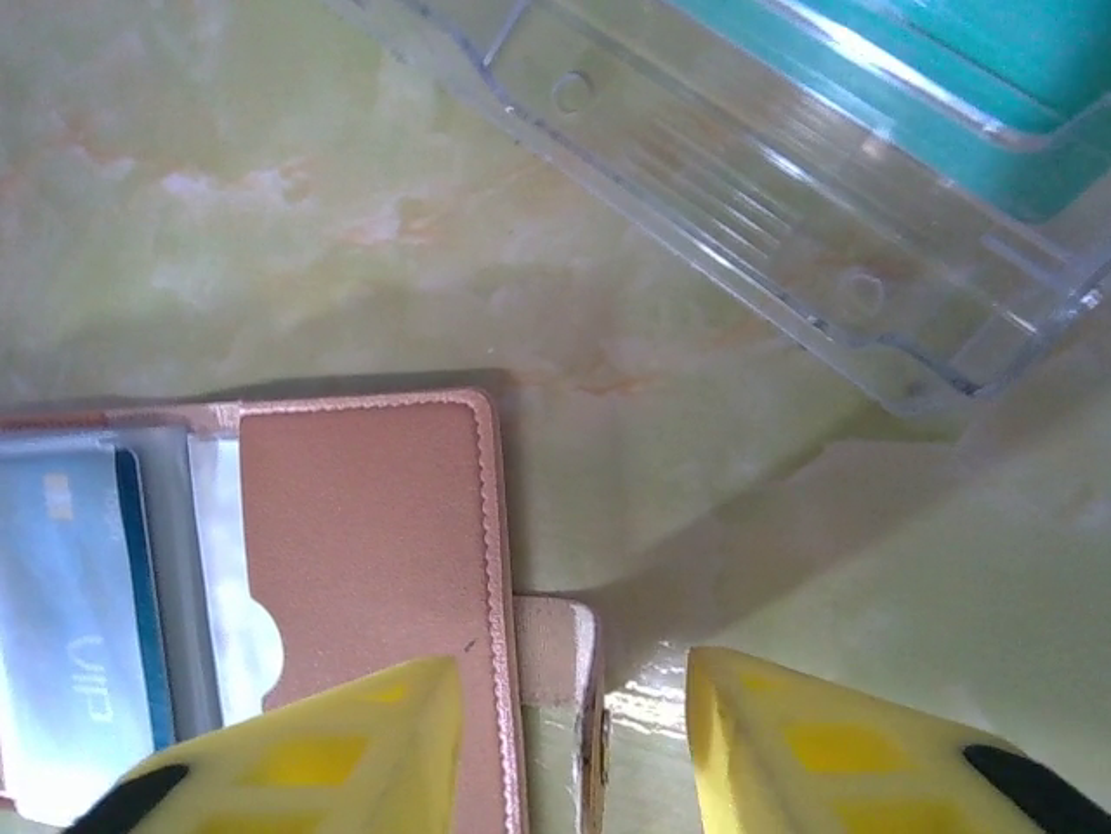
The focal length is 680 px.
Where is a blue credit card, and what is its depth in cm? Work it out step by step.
Position in the image: (87, 711)
Edge pixels: (86, 447), (86, 793)
Size in pixels = 793 - 447 = 346 px
Physical size ≈ 8.4 cm
Distance from the camera = focal length * physical size / size in pixels = 680 * 8.4 / 346 = 16.5 cm
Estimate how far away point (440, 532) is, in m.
0.138
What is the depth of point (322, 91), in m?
0.140
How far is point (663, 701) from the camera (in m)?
0.126
